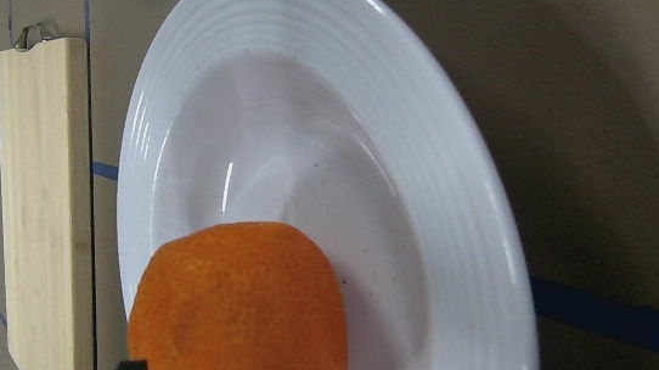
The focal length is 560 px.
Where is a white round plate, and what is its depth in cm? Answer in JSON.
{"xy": [289, 102], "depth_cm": 19.4}
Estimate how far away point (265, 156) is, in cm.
22.2
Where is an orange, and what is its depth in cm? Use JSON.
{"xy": [238, 331], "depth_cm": 15.7}
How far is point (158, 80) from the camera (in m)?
0.243
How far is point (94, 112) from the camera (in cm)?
40.1
